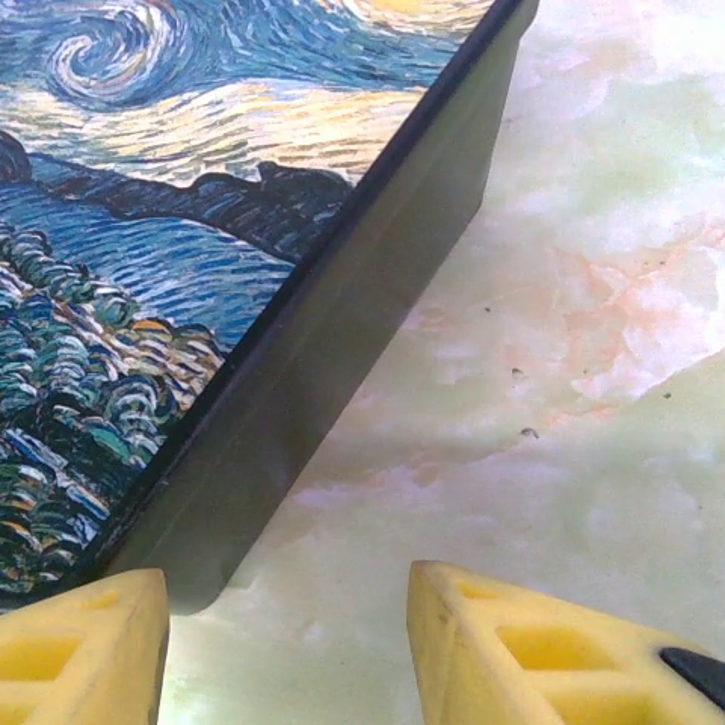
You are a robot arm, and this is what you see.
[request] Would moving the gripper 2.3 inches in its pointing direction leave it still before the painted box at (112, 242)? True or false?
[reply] False.
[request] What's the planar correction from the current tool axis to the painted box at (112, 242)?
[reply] 1.3 inches to the left, 1.8 inches up.
